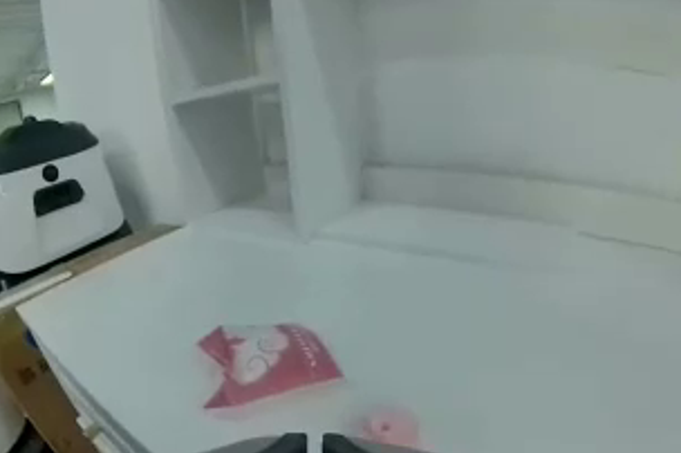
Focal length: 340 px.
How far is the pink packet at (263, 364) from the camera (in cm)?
26.6
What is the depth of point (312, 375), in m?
0.249
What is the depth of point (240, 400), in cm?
23.3
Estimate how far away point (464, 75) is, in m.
0.511
